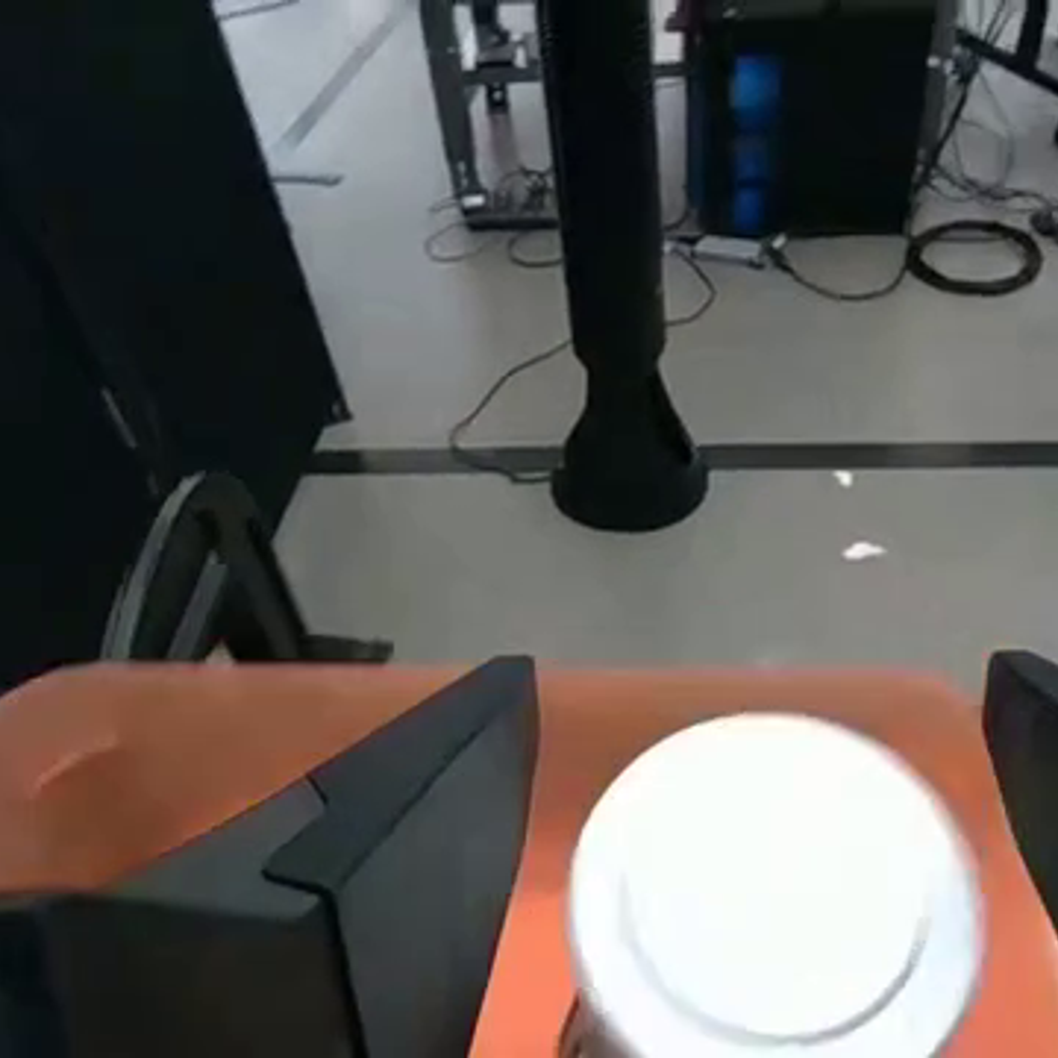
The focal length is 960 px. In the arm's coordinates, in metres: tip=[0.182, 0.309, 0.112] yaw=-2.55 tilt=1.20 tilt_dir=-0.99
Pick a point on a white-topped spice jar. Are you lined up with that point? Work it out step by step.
White-topped spice jar: pixel (774, 880)
Going straight down, the gripper lands at: (741, 753)
Gap right in the image ~ 0.003 m
Gap up in the image ~ -0.017 m
Image right, in the arm's axes = (cos(yaw), sin(yaw)) = (cos(-2.55), sin(-2.55)) = (-0.830, -0.558)
Image up, in the arm's axes = (-sin(yaw), cos(yaw)) = (0.558, -0.830)
Move = gap right * image right + gap up * image up = 0.003 * (-0.830, -0.558) + (-0.017) * (0.558, -0.830) = (-0.012, 0.012) m
Target = tip + move = (0.182, 0.309) + (-0.012, 0.012) = (0.170, 0.321) m
Length of the move = sqrt((-0.012)**2 + 0.012**2) = 0.017 m
Lined up (within 0.02 m)? 0.017 < 0.02, so yes
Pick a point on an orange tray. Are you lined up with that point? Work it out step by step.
Orange tray: pixel (98, 780)
Going straight down, the gripper lands at: (741, 753)
Gap right in the image ~ -0.119 m
Gap up in the image ~ 0.036 m (measured parallel to the ground, though from here the point appears below the landing spot)
Image right, in the arm's axes = (cos(yaw), sin(yaw)) = (cos(-2.55), sin(-2.55)) = (-0.830, -0.558)
Image up, in the arm's axes = (-sin(yaw), cos(yaw)) = (0.558, -0.830)
Move = gap right * image right + gap up * image up = -0.119 * (-0.830, -0.558) + 0.036 * (0.558, -0.830) = (0.119, 0.037) m
Target = tip + move = (0.182, 0.309) + (0.119, 0.037) = (0.301, 0.346) m
Length of the move = sqrt(0.119**2 + 0.037**2) = 0.125 m
Lined up (within 0.02 m)? 0.125 >= 0.02, so no
